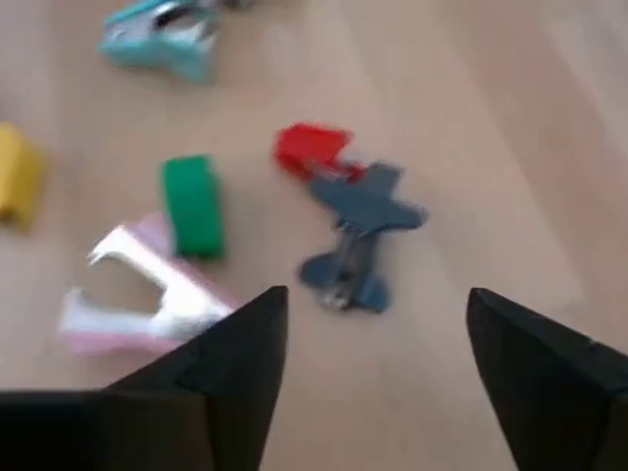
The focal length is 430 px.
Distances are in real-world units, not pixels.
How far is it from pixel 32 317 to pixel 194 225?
0.070 meters

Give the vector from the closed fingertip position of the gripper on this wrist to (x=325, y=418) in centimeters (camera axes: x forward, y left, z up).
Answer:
(3.7, 1.4, -4.4)

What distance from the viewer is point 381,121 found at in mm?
188

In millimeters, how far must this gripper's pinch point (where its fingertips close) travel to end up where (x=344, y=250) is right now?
53

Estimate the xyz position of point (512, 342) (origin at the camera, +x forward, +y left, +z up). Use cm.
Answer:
(8.2, -3.9, -2.1)

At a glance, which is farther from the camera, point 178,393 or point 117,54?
point 117,54

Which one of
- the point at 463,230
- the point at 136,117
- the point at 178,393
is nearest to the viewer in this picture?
the point at 178,393

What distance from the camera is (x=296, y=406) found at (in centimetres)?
14.8

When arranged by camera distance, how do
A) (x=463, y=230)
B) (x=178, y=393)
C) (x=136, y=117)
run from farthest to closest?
(x=136, y=117) > (x=463, y=230) > (x=178, y=393)

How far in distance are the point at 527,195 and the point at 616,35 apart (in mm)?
108

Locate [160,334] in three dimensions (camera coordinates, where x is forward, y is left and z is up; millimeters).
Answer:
(147, 51, -33)

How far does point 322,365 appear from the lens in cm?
15.2

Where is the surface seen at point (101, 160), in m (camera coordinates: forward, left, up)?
(0.187, 0.090, 0.032)

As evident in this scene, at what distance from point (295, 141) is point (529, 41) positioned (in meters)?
0.135

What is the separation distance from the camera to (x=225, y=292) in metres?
0.163

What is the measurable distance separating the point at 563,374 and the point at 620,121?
171 mm

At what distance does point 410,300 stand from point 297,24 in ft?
0.480

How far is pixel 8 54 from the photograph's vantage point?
0.690 feet

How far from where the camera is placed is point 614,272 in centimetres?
15.9

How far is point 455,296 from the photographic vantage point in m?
0.158

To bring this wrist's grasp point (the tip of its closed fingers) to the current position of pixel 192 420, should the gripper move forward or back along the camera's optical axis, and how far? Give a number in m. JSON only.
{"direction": "back", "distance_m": 0.054}

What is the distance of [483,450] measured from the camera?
139 mm

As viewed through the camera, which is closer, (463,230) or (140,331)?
(140,331)

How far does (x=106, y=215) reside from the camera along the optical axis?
0.582 ft

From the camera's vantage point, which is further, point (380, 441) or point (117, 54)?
point (117, 54)

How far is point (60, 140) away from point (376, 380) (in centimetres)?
16.7

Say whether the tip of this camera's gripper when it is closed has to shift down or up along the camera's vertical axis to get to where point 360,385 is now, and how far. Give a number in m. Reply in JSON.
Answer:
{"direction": "down", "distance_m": 0.035}
